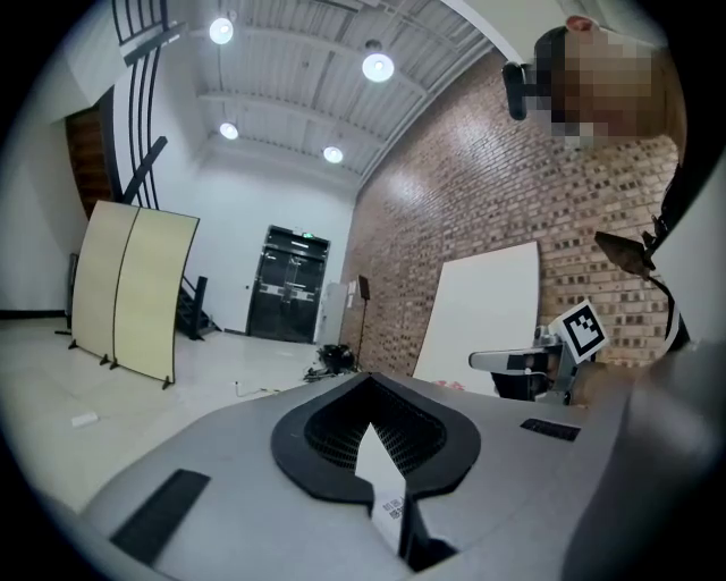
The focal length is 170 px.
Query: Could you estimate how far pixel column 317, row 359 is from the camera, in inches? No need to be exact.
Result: 141 inches
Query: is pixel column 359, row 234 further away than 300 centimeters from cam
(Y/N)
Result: Y
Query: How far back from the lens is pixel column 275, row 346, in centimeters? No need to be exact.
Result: 383 centimeters
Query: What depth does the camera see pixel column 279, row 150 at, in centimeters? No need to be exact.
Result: 444 centimeters
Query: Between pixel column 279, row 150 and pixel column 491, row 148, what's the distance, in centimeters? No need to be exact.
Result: 616 centimeters
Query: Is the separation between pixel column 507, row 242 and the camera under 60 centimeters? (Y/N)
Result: N
